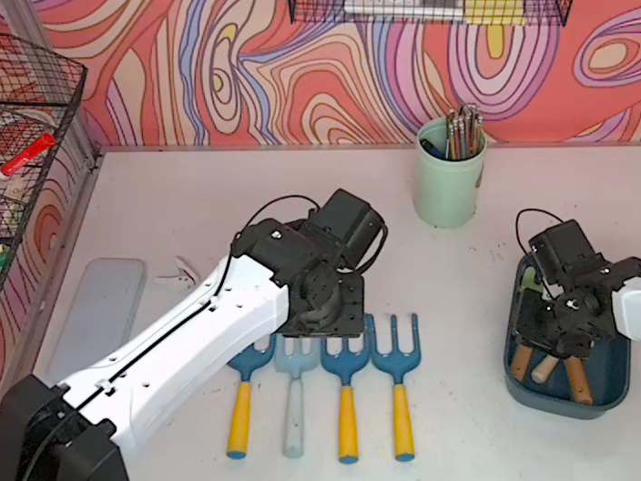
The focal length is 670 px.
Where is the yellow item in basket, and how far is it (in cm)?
(506, 2), 93.6 cm
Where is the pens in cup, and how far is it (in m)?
(463, 125), 1.011 m
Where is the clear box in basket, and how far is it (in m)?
(388, 2), 0.835 m
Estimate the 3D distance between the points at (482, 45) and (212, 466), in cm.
76.5
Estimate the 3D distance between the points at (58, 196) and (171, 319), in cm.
80.1
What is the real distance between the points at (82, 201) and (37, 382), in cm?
82.8
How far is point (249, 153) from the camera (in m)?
1.259
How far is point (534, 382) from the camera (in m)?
0.932
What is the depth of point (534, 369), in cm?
93.4
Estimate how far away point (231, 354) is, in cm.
52.9
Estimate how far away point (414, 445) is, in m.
0.881
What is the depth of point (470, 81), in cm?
117.0
